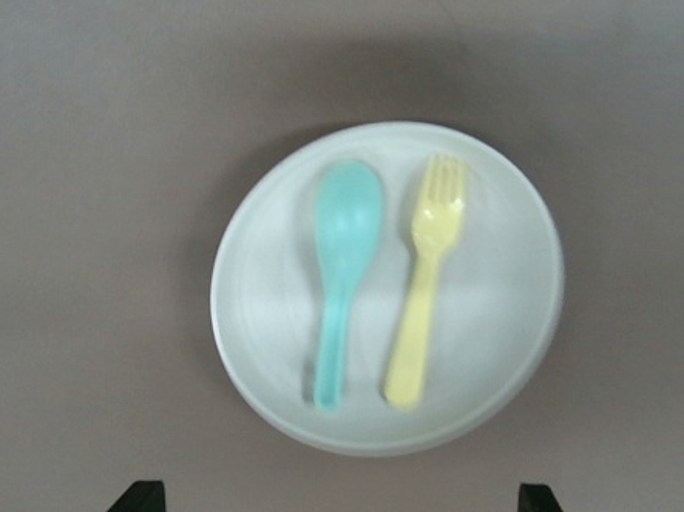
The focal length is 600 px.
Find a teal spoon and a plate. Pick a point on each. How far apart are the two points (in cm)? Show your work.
Teal spoon: at (349, 198), depth ≈ 31.9 cm
Plate: at (501, 290), depth ≈ 36.3 cm
Offset across the image ≈ 10.2 cm
Depth offset = 36.3 − 31.9 = 4.4 cm
Distance = √(offset across the image² + depth offset²) = √(10.2² + 4.4²) = 11.1 cm
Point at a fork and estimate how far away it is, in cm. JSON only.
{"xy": [439, 216], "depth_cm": 33.3}
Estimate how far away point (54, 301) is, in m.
0.33
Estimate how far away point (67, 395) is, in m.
0.35
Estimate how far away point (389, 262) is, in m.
0.35
